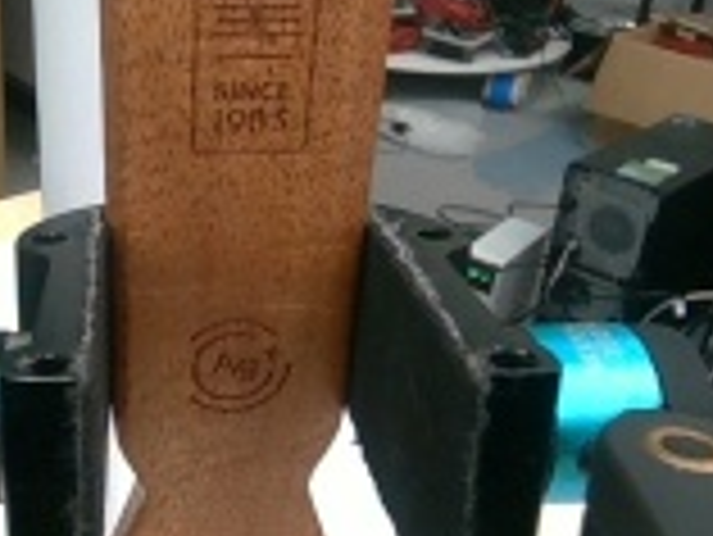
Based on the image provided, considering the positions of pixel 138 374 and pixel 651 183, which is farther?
pixel 651 183

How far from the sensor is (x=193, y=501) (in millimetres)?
97

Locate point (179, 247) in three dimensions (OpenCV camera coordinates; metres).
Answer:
(-0.016, -0.002, 0.090)

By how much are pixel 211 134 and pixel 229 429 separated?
2.9 cm

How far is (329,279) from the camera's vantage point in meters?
0.094

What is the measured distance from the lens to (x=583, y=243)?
1796mm

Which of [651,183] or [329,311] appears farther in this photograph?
[651,183]

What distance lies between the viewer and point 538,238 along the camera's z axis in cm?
193.8

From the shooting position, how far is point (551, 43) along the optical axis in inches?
125.98

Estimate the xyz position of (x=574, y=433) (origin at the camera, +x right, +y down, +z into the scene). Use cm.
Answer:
(1.6, 1.3, 8.0)

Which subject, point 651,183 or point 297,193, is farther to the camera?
point 651,183

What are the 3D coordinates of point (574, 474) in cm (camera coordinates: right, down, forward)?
(1.6, 1.6, 8.2)

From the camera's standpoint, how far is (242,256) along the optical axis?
0.091 metres

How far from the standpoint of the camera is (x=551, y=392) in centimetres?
7.4

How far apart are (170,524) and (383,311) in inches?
1.19

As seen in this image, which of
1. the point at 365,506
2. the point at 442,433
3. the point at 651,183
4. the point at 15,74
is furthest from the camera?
the point at 15,74

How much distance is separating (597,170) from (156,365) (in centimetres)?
171.3

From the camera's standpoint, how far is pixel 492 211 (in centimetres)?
240.8

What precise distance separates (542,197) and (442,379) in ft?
8.115

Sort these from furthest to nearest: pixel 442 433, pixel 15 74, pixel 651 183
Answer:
pixel 15 74, pixel 651 183, pixel 442 433

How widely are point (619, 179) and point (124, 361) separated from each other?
170.1 cm

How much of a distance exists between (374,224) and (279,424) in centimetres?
2.1

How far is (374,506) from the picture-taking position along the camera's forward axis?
20.73 inches
